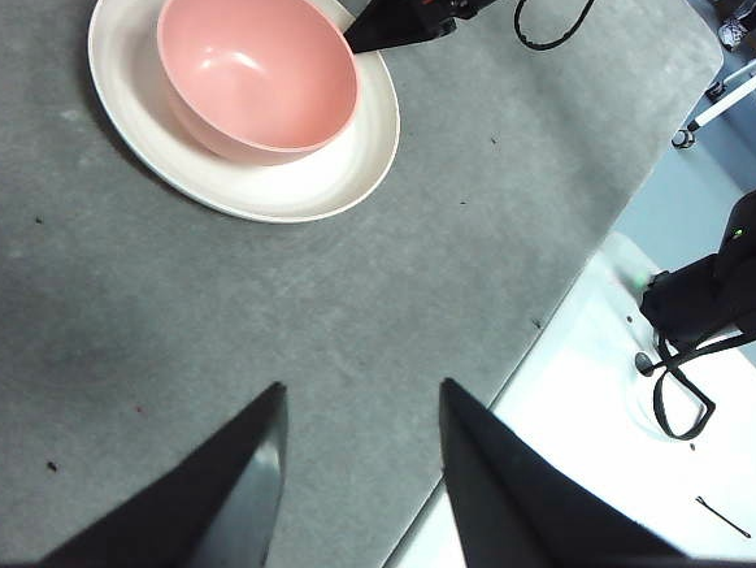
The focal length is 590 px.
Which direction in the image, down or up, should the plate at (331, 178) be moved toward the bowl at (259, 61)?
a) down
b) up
b

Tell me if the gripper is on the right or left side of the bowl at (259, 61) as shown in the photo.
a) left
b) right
b

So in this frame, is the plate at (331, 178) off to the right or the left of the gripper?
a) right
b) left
b

